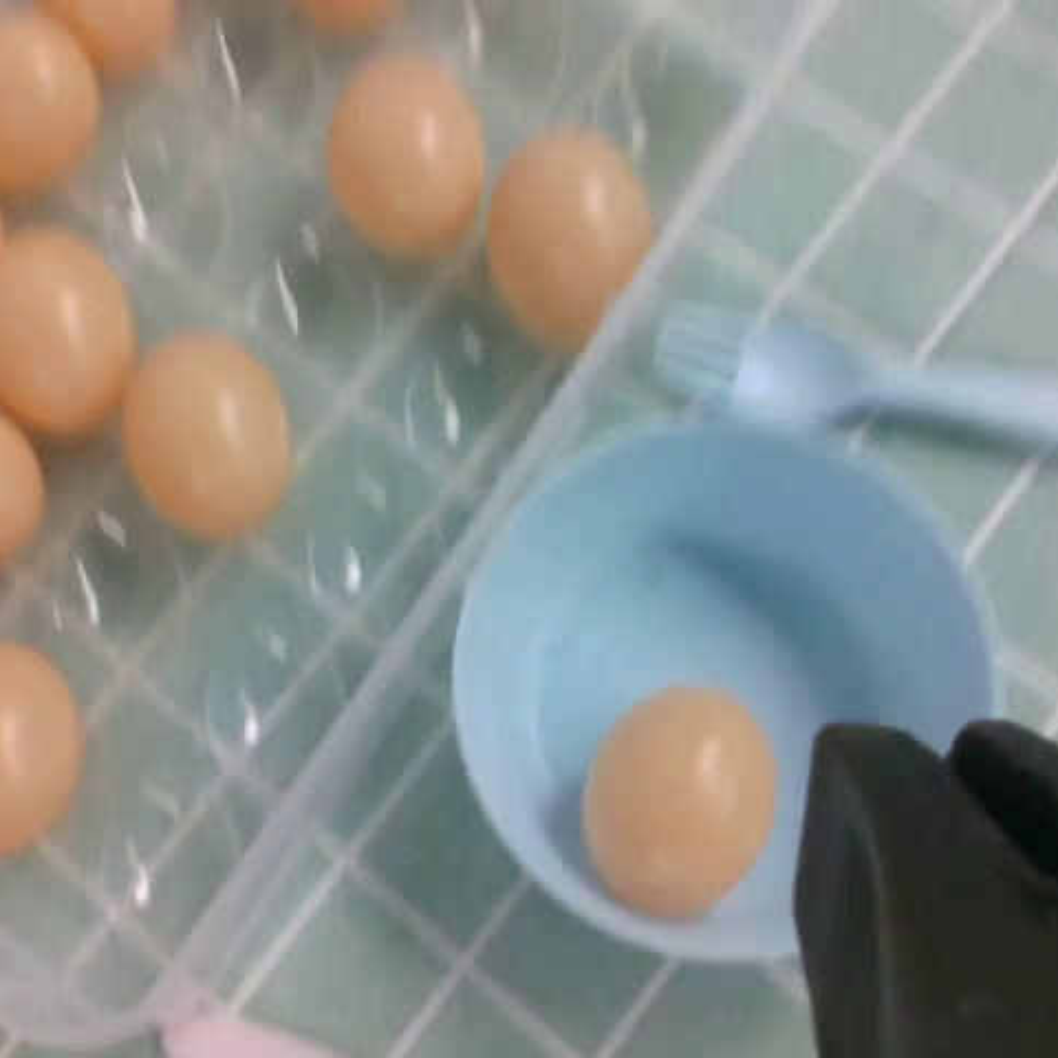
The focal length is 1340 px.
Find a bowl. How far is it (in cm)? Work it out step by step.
Pixel: (719, 508)
Edges: (536, 880), (873, 461)
Size in pixels = √((873 - 536)² + (880 - 461)²) = 538 px
Actual size ≈ 12.6 cm
Depth = focal length · actual size / size in pixels = 1340 · 12.6 / 538 = 31.4 cm
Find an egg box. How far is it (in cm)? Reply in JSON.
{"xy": [294, 728], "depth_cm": 36.8}
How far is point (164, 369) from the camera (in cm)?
35.0
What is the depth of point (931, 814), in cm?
9.5
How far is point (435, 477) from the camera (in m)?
0.383
